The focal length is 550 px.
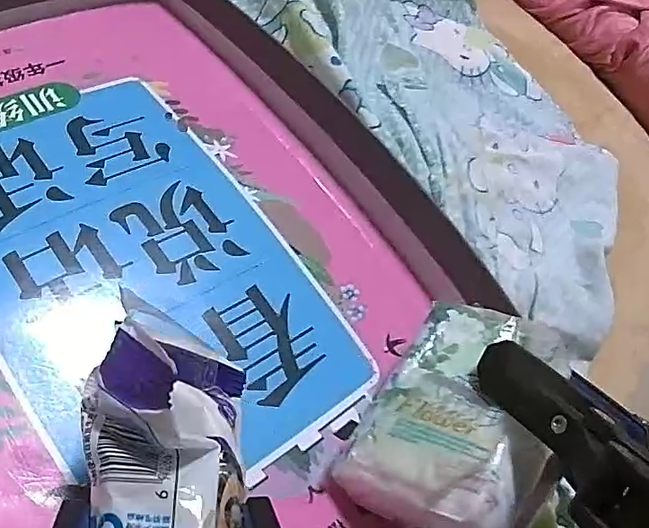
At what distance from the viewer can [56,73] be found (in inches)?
8.44

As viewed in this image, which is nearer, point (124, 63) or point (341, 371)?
point (341, 371)

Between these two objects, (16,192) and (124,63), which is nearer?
(16,192)

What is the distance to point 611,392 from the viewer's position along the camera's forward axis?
0.284 m

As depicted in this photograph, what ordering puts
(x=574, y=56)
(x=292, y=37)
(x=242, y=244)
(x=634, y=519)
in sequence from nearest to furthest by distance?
(x=634, y=519) < (x=242, y=244) < (x=292, y=37) < (x=574, y=56)

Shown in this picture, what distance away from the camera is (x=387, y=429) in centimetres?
16.6

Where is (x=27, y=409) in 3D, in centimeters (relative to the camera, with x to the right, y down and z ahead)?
(-8.5, 4.1, 13.7)

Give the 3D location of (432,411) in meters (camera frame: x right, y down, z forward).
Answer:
(0.036, 0.045, 0.170)

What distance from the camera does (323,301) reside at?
8.22 inches

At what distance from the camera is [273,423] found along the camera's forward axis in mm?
172

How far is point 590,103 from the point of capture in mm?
494

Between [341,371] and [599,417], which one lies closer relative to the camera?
[599,417]

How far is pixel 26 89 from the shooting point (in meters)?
0.203

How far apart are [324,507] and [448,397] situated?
5.4 cm

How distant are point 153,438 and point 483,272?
0.157m

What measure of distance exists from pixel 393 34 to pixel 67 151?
0.247 meters

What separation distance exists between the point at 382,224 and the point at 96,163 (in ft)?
0.399

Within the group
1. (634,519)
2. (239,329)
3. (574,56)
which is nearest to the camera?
(634,519)

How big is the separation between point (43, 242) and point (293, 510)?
0.121 metres

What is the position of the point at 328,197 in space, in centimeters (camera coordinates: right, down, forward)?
(0.2, -2.9, 24.2)

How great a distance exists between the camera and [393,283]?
0.762ft

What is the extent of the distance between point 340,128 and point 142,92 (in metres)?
0.088

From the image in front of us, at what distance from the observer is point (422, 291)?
238 mm
